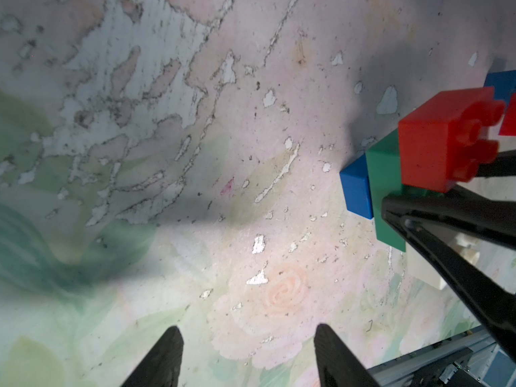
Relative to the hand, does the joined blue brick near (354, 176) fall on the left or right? The joined blue brick near (354, 176)? right.
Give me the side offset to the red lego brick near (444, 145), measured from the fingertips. Roughly 0.078 m right for the red lego brick near (444, 145).
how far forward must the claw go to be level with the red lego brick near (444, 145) 0.026 m from the fingertips.
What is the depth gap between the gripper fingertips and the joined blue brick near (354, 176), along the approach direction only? Around 0.070 m forward.
